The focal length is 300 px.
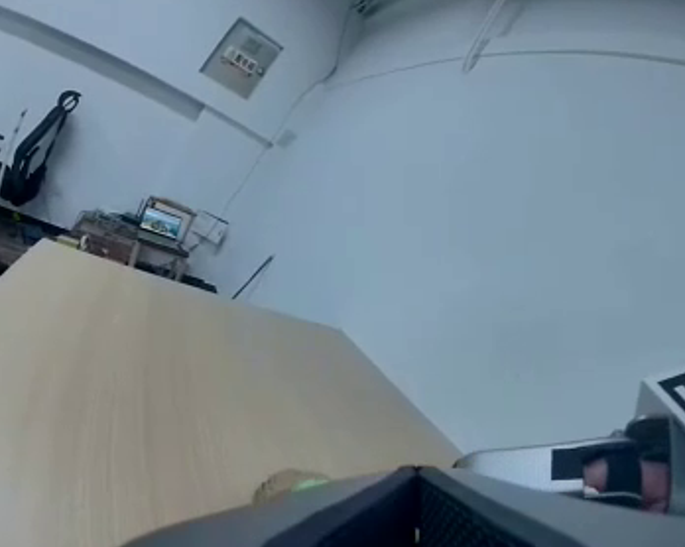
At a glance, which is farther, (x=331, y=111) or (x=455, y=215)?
(x=331, y=111)

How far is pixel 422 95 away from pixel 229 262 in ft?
6.65

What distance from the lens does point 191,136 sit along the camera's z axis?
2431 millimetres

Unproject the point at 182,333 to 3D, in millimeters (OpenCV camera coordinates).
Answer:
(-348, 119, 618)

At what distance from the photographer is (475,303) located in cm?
79.0

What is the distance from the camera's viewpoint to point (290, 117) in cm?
271.2

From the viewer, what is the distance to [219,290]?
2.62 meters

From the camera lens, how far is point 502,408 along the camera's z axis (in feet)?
2.03

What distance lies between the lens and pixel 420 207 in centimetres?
110.6

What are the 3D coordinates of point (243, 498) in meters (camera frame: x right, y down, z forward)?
(-0.140, 0.276, 0.314)

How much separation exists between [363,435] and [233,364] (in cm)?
30.8

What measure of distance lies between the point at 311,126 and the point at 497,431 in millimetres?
2467

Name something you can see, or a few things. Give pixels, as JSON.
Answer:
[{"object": "pale wooden desk", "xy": [77, 388]}]

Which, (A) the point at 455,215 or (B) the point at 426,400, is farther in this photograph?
(A) the point at 455,215

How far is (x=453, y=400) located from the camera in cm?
73.1

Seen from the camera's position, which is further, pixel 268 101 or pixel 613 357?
pixel 268 101

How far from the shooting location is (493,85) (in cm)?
105.0

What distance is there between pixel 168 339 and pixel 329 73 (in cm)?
292.1
